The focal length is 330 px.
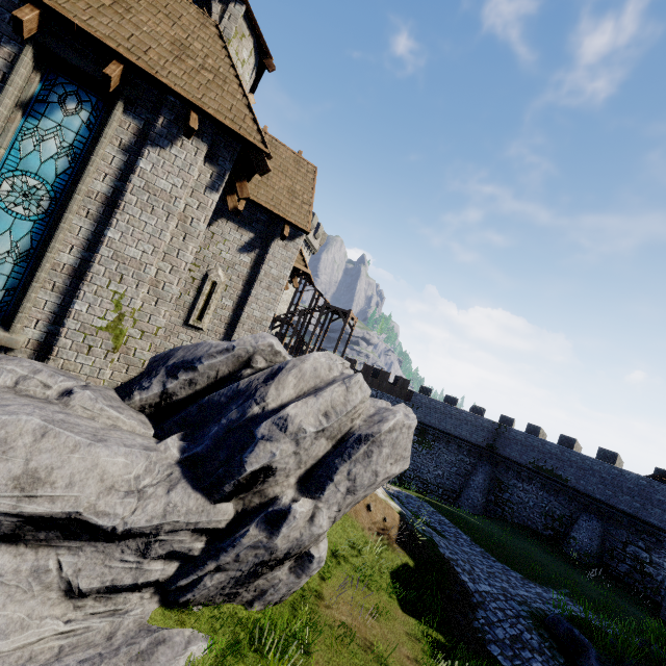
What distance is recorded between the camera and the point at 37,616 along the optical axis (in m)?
4.48

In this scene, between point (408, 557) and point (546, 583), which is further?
point (546, 583)

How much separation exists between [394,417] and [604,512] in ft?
84.4

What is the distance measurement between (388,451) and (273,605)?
4.40 metres

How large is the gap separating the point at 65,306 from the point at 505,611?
15.8m

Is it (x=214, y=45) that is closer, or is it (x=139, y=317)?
(x=139, y=317)

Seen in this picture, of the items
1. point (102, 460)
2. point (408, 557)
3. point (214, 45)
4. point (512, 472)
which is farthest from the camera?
point (512, 472)

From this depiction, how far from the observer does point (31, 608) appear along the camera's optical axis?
4441 mm

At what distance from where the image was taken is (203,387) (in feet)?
23.4

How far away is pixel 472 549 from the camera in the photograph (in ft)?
54.1

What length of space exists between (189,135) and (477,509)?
1301 inches

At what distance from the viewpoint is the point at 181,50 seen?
7059 millimetres

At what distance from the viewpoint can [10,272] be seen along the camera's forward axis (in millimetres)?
6020

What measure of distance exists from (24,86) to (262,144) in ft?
13.5

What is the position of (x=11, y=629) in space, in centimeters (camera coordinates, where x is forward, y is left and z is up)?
(421, 406, -375)

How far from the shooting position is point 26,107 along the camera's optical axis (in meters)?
5.90

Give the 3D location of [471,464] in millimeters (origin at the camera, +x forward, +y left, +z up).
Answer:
(31047, -12952, -12273)

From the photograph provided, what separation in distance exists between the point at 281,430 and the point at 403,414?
290 centimetres

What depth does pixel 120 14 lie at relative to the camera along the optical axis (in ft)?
21.0

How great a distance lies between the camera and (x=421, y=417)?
32406 mm

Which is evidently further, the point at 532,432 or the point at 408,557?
the point at 532,432

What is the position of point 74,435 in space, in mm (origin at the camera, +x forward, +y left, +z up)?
(4555, 3537, -1402)

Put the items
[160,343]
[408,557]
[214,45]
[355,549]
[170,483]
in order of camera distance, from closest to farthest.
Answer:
[170,483], [214,45], [160,343], [355,549], [408,557]
